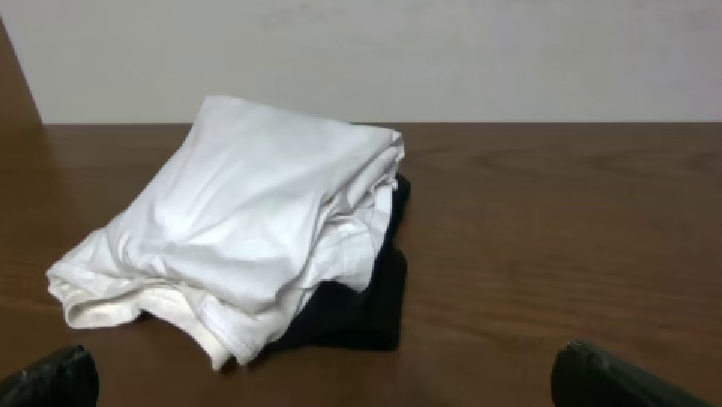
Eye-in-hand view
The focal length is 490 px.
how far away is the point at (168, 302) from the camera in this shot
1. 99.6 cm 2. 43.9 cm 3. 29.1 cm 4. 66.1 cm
3.

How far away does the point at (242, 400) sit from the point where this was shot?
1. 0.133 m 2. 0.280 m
2.

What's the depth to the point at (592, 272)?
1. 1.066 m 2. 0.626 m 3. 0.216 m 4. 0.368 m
4.

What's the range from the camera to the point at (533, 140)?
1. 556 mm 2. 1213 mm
1.

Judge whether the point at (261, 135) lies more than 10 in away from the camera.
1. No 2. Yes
2.

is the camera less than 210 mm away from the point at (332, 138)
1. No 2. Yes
1.

